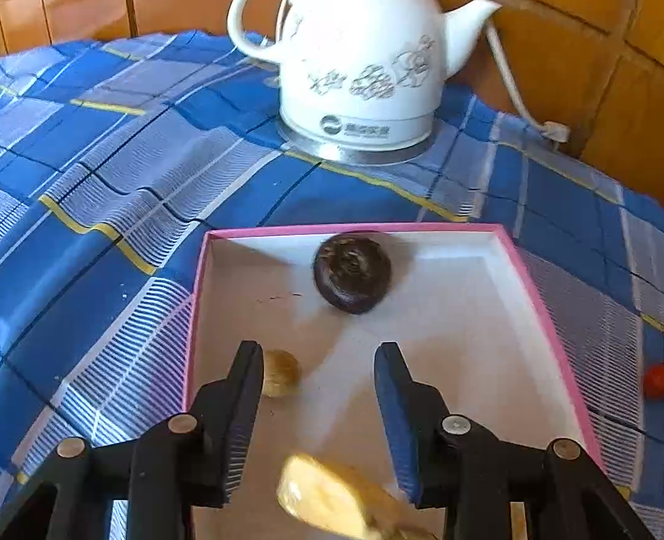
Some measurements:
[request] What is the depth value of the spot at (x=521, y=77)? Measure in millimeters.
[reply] Approx. 372 mm
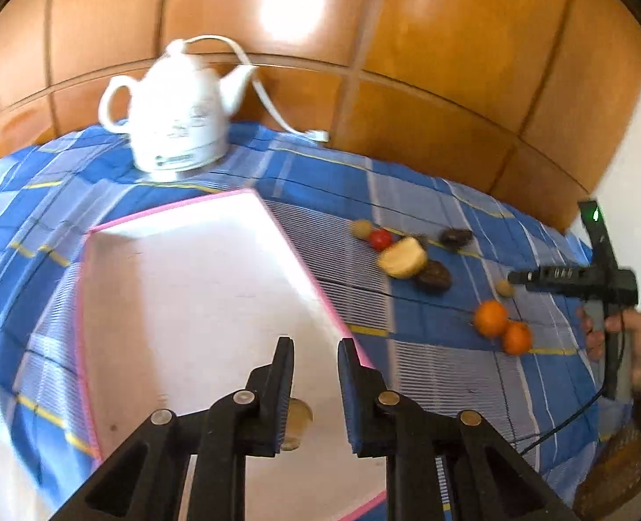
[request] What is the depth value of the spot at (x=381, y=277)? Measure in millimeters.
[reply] Approx. 280 mm
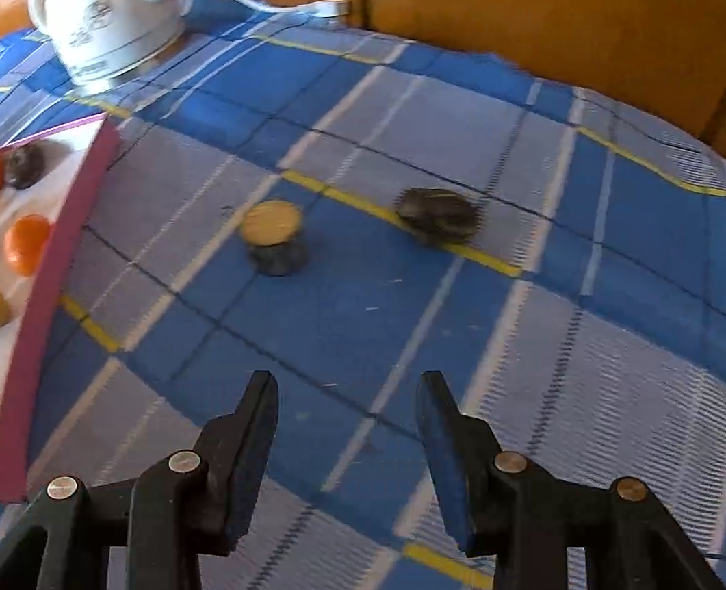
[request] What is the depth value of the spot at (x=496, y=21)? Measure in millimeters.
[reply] Approx. 327 mm
